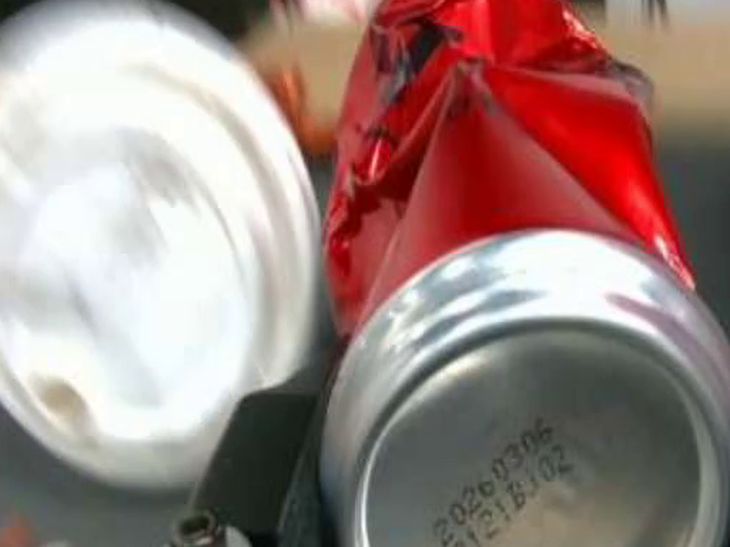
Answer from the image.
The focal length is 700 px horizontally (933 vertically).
Measured from the camera, the crushed red can near (529, 472) is 0.092 m away.
The z-distance from the camera to the spot at (270, 345) is 0.187 m.
The 3D distance between the spot at (292, 318) and the crushed red can near (529, 472) comes to 0.106 m.
The distance from the spot at (270, 345) to the spot at (418, 64) is 0.073 m.
The distance between the camera and the spot at (352, 207) comes out to 0.148 m.
The depth at the spot at (358, 400) is 0.093 m.
The estimated depth of the spot at (418, 64) from the camera is 0.144 m.
